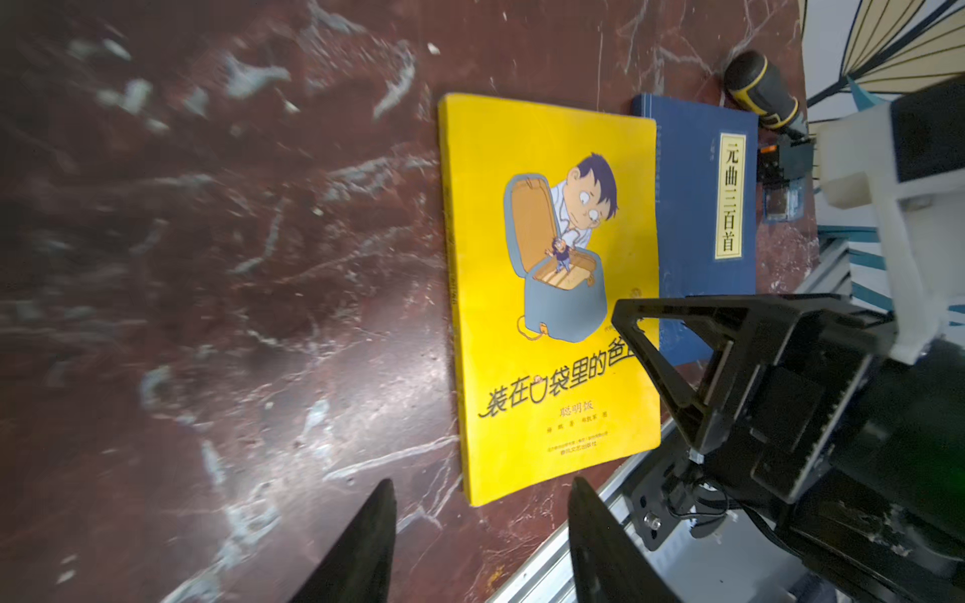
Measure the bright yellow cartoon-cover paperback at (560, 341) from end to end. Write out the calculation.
Real size ~ 21.4 cm
Edge pixels: (546, 105), (568, 471)
Size in pixels = sqrt((568 - 546)**2 + (471 - 105)**2) = 367 px
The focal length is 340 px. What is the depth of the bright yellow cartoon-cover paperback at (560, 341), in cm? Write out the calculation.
Depth = focal length * real size / size in pixels = 340 * 21.4 / 367 = 19.8 cm
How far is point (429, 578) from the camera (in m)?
0.21
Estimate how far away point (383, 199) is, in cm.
17.0
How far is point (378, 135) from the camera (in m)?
0.17
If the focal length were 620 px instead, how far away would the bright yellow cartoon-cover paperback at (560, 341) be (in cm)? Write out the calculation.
Depth = focal length * real size / size in pixels = 620 * 21.4 / 367 = 36.2 cm
